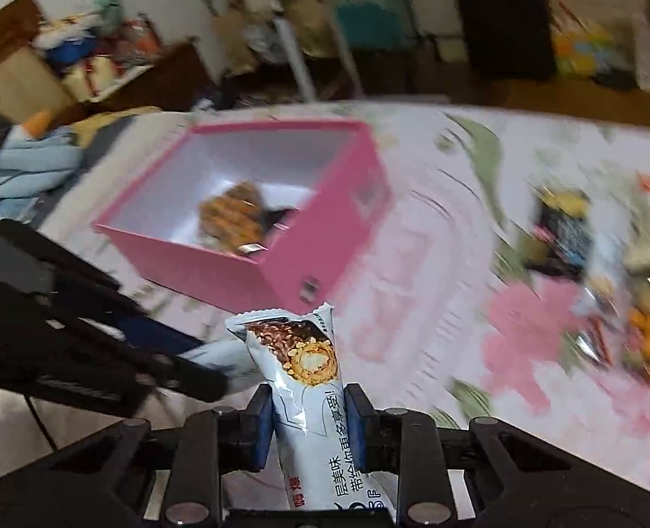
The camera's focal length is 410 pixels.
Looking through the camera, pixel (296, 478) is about 11.6 cm away.
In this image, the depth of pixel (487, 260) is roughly 37.4 cm.
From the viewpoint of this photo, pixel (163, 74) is 126.1 cm away.
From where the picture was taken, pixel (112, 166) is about 88.1 cm away.
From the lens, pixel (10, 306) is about 12.5 cm away.
